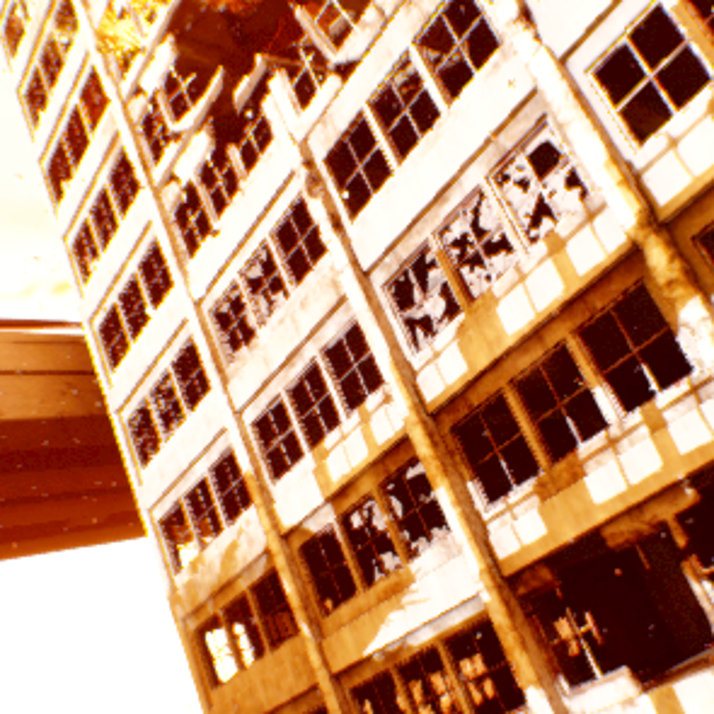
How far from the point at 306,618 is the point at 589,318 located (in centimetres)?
859

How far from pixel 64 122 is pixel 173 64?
6.20 metres

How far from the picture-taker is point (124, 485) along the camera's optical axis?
3071cm

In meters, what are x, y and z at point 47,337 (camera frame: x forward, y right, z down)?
(25.56, -9.58, -0.48)

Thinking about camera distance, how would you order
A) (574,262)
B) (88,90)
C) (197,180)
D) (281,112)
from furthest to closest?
(88,90), (197,180), (281,112), (574,262)

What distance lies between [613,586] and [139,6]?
19621mm

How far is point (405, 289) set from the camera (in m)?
15.3

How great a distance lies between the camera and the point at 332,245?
1479cm

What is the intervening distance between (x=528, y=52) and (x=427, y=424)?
19.5 ft

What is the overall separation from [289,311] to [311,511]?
4.13m

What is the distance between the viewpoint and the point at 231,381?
704 inches

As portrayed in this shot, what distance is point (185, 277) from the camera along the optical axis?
1911 cm

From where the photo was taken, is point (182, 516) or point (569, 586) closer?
point (182, 516)

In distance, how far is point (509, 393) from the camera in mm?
11988

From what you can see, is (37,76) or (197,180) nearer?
(197,180)

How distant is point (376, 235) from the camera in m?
14.1

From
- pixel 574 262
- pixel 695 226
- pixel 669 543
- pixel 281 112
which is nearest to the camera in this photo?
pixel 695 226

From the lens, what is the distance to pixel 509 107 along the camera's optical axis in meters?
11.9

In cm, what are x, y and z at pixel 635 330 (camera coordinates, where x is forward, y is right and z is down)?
(1420, 528, -47)

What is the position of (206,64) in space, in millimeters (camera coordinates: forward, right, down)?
(21196, -3740, -7457)

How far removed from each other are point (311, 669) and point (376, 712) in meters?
6.60

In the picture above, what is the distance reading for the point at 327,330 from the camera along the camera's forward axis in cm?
1533

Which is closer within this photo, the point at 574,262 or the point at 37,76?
the point at 574,262
